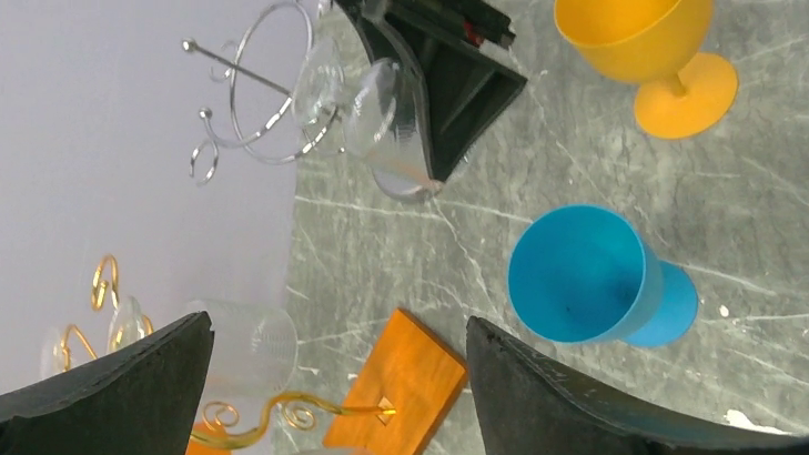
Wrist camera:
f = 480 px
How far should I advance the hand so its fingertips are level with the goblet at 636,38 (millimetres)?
208
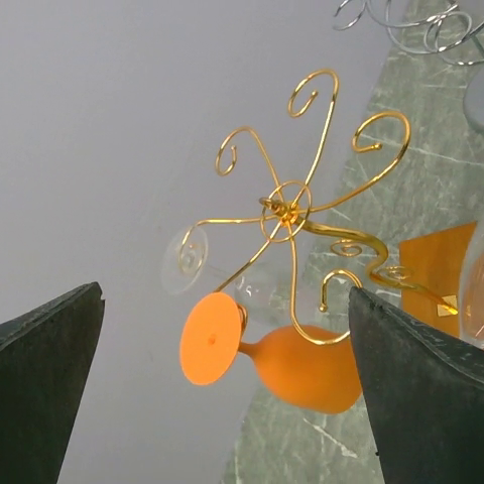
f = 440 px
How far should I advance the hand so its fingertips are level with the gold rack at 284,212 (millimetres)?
174
